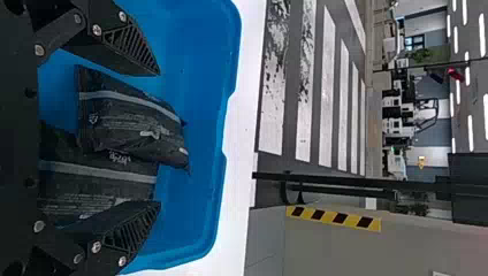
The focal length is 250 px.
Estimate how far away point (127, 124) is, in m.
0.227
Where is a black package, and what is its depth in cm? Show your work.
Location: (129, 123)
Endpoints: (79, 108), (182, 126)
Size in the image = √((182 - 79)² + (126 - 108)²) = 105 px
Physical size ≈ 10.4 cm
Distance from the camera = focal length · physical size / size in the image = 250 · 10.4 / 105 = 24.8 cm
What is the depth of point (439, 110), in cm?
642.9
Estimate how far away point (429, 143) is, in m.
6.495
